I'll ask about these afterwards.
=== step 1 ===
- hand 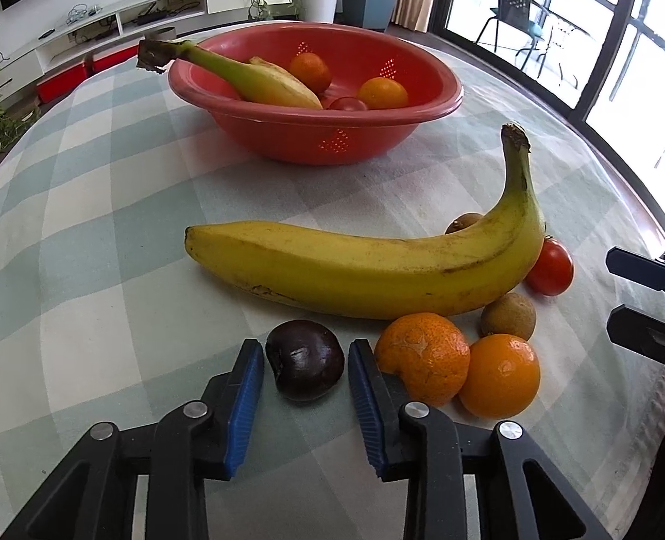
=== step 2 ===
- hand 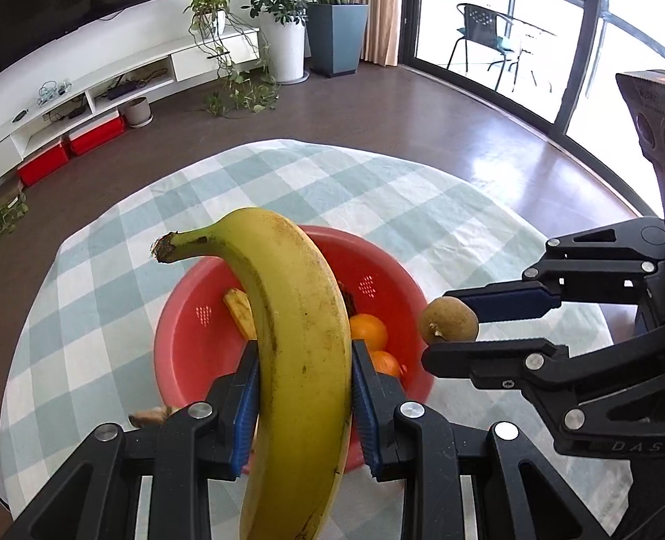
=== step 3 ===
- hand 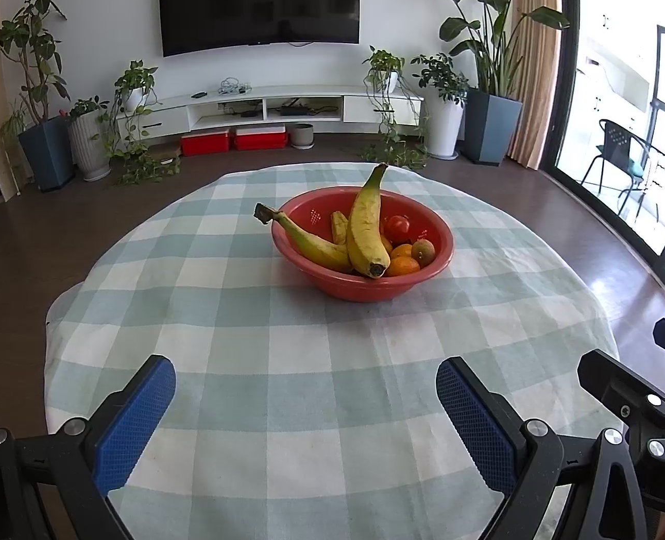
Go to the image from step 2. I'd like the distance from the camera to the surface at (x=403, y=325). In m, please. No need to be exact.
0.22 m

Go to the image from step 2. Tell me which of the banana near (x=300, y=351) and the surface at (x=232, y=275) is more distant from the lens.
The surface at (x=232, y=275)

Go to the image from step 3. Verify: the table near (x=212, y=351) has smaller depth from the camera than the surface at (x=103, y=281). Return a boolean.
True

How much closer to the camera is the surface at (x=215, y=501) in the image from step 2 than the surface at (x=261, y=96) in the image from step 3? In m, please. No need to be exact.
1.55 m

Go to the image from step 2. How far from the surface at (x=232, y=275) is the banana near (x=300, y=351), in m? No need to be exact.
0.17 m

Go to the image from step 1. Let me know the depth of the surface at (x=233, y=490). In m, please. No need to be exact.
0.10 m

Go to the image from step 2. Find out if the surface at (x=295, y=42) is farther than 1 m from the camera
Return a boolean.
True

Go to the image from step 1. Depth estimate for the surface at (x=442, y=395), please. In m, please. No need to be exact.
0.11 m

